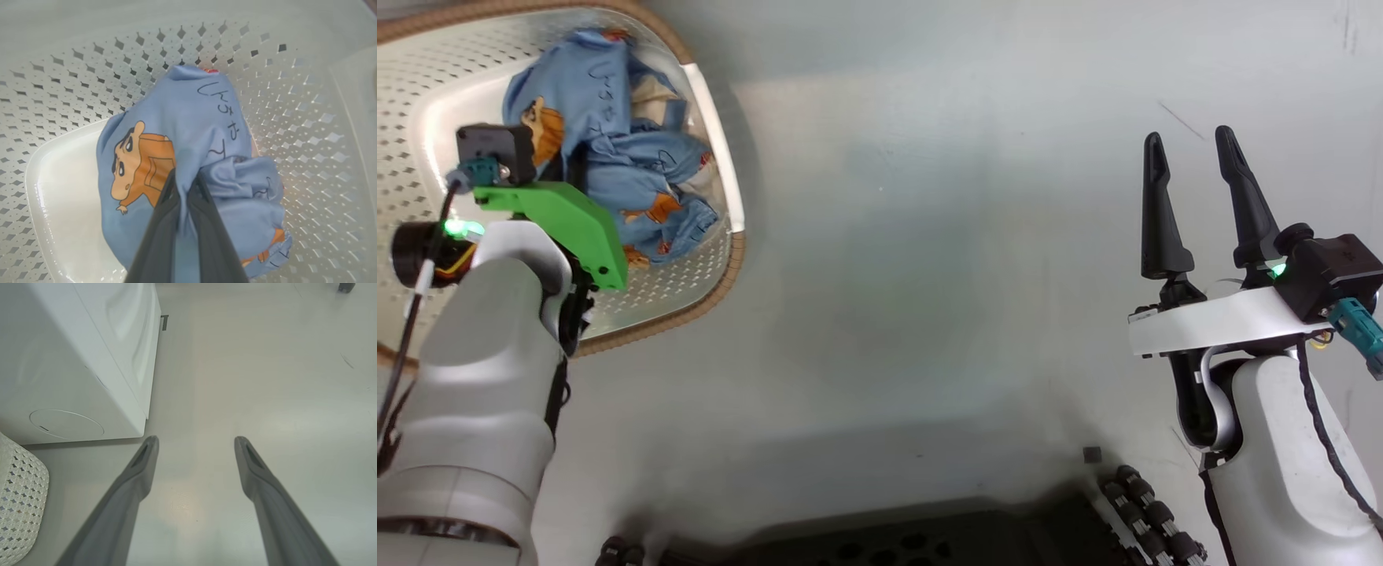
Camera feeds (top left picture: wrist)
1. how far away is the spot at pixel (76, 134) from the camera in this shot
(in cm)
16.1 centimetres
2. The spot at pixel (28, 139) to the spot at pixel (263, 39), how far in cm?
18.2 centimetres
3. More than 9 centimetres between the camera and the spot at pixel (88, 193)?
Yes
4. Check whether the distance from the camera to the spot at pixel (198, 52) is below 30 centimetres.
Yes
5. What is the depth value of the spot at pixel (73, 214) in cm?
15.9 centimetres
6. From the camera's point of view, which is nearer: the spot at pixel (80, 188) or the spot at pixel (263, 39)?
The spot at pixel (263, 39)
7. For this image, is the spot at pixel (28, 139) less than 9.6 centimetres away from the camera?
No
